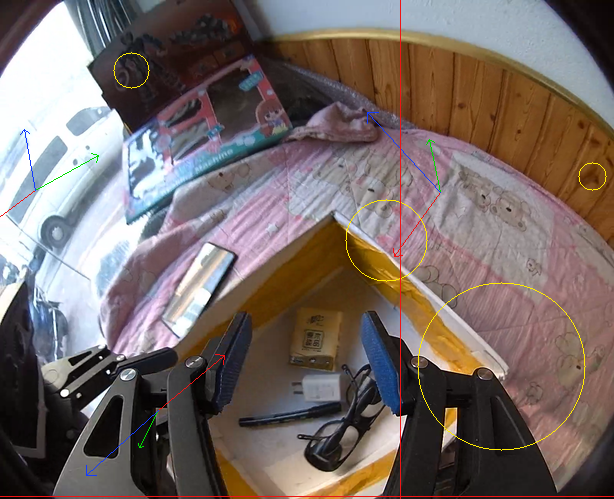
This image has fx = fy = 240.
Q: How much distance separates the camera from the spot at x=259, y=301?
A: 25.7 cm
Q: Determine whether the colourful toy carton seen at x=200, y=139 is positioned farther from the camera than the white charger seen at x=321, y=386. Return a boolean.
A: true
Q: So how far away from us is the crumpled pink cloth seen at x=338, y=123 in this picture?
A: 44.3 cm
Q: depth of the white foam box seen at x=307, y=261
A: 26.1 cm
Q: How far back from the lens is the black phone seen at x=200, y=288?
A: 37.5 cm
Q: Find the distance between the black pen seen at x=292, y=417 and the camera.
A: 23.7 cm
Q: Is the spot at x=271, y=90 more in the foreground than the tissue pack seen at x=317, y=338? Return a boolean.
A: false
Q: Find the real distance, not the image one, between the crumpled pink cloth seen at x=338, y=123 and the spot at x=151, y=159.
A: 48.6 cm
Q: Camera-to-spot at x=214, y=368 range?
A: 7.4 cm
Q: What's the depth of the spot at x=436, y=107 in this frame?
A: 35.4 cm
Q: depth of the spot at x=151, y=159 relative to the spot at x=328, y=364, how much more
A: 25.0 cm
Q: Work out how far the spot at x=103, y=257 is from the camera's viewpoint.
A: 48.6 cm
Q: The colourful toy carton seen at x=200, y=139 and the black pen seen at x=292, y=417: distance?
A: 58.0 cm
